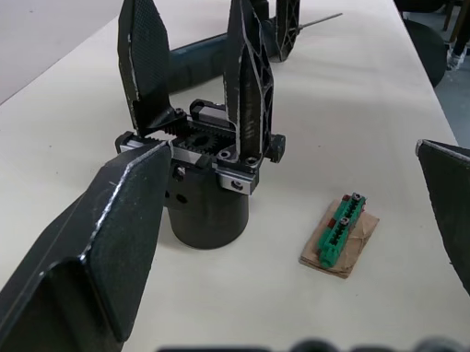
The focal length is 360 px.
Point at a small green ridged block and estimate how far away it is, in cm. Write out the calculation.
Location: (335, 234)
Edges: (320, 264), (356, 193)
Span in the image = √((356 - 320)² + (264 - 193)²) = 80 px
Physical span ≈ 4.8 cm
Distance = focal length · physical span / span in the image = 360 · 4.8 / 80 = 21.6 cm
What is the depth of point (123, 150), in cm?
18.7
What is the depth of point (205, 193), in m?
0.17
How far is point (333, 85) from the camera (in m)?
0.36
